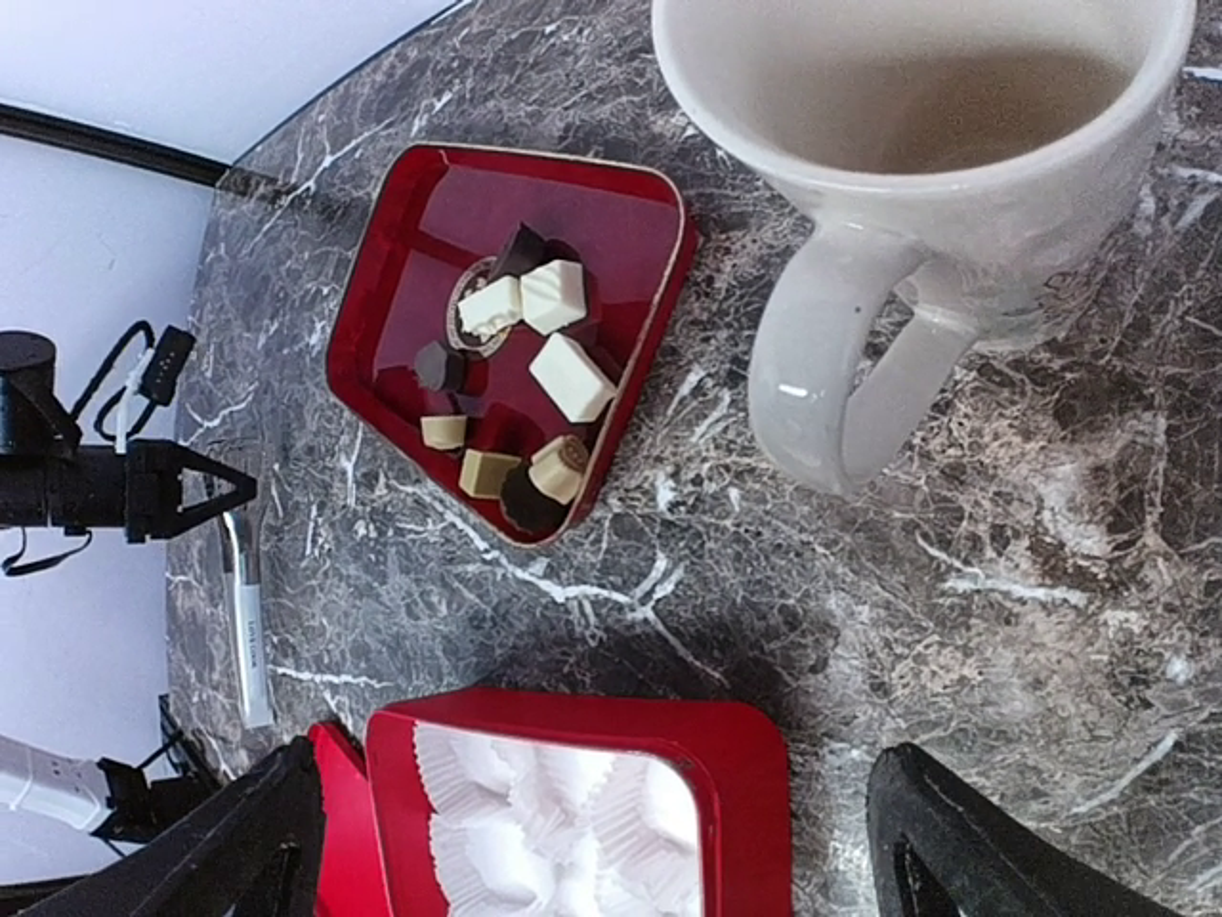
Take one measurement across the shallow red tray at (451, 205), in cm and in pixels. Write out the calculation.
True size: about 16.7 cm
Edge pixels: (437, 479), (563, 157)
Apparent size = sqrt((563 - 437)^2 + (479 - 157)^2) = 346 px
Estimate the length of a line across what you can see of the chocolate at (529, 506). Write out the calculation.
True size: about 2.9 cm
Edge pixels: (504, 480), (552, 530)
Apparent size = sqrt((552 - 504)^2 + (530 - 480)^2) = 69 px
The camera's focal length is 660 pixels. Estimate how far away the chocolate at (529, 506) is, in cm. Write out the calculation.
Depth = focal length * true size / apparent size = 660 * 2.9 / 69 = 27.7 cm
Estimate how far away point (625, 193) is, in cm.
27.7
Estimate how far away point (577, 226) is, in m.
0.294
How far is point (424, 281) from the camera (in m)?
0.367
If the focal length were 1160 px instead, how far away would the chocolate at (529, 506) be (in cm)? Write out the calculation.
Depth = focal length * true size / apparent size = 1160 * 2.9 / 69 = 48.8 cm
